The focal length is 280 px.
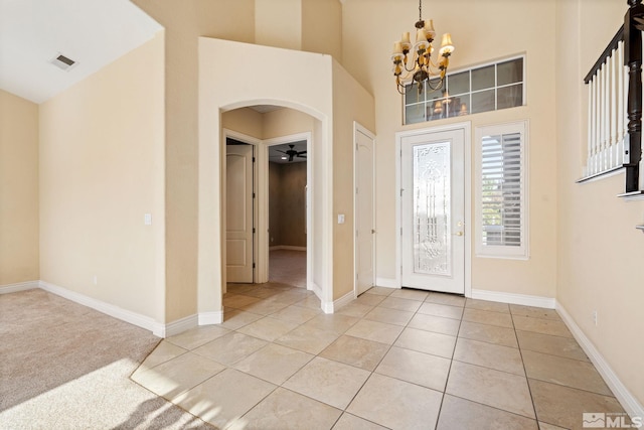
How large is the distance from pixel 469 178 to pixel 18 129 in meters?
7.04

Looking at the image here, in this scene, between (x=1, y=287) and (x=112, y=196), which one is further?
(x=1, y=287)

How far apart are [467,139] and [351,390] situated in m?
3.58

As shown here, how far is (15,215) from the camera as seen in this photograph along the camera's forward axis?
4.46 meters

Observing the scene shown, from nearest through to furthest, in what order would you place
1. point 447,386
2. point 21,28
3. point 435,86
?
1. point 447,386
2. point 21,28
3. point 435,86

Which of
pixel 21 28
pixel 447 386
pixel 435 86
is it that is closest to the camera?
pixel 447 386

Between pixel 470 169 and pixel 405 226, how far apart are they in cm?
124

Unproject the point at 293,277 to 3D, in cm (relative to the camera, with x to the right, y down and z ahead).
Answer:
(-57, 124, 549)

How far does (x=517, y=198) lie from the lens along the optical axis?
145 inches

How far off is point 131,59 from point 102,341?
9.90ft

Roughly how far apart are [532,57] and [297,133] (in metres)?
3.35

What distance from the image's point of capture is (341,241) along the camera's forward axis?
3.63m

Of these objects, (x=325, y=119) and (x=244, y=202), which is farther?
(x=244, y=202)

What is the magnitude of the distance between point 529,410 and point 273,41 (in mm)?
4707

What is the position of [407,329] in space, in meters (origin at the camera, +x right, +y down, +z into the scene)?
(0.90, 1.22, 2.93)

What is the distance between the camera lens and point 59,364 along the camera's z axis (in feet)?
7.56

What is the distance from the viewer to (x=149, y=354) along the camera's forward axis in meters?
2.44

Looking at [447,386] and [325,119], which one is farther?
[325,119]

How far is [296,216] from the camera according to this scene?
1009cm

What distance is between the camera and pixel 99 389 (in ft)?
6.44

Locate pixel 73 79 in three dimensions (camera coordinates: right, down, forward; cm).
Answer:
(-339, -185, 378)

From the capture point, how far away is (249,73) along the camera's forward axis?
3166 mm

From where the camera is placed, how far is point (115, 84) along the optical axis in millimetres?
3314
